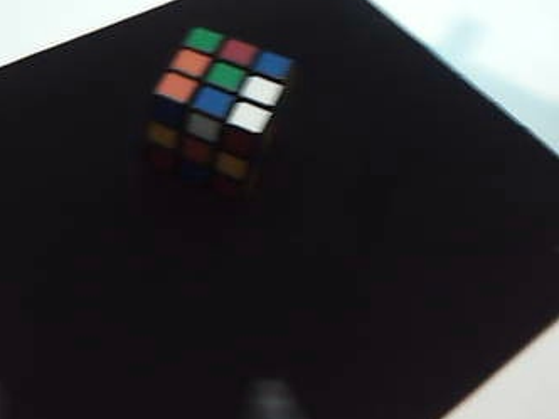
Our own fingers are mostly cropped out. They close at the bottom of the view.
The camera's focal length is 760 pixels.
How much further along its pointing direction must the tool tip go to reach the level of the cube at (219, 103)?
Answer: The cube at (219, 103): 0.258 m.
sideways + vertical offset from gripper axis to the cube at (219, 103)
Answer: You'd move 0.018 m to the right and 0.096 m down.
